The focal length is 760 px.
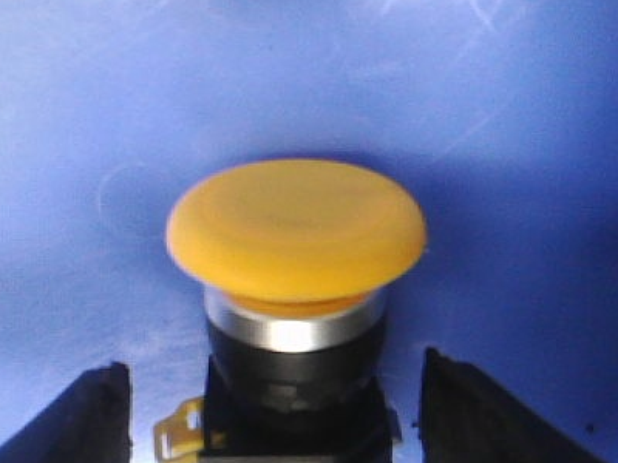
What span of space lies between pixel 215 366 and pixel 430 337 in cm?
4.3

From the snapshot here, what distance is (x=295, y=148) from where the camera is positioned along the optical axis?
128 millimetres

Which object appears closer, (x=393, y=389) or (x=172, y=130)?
(x=172, y=130)

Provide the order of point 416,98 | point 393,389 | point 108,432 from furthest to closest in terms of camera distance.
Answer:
1. point 393,389
2. point 416,98
3. point 108,432

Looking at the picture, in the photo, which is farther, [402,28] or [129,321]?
[129,321]

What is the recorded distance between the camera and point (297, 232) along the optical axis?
10.8cm

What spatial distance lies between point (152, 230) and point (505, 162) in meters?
0.06

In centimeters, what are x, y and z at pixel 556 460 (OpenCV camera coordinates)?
(2.9, 2.7, 8.9)

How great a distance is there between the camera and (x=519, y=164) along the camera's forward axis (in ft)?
0.43

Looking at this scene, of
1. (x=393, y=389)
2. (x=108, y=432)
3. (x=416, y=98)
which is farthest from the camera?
(x=393, y=389)

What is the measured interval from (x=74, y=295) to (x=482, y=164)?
77 mm

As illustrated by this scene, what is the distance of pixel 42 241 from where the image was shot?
0.13m

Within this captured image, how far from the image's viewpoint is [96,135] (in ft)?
0.41

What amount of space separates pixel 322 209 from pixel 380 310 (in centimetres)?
1.8

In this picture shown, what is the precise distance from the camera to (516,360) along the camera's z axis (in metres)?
0.15

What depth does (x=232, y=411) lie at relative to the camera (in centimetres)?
12.0

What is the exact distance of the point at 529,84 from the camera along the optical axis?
0.12 metres

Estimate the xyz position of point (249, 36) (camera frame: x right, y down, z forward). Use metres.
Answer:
(-0.009, -0.031, 0.120)

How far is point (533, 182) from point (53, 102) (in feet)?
0.27

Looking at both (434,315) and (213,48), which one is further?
(434,315)

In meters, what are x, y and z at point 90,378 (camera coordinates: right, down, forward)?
(-0.032, 0.022, 0.109)

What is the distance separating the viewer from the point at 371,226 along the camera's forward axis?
0.11m
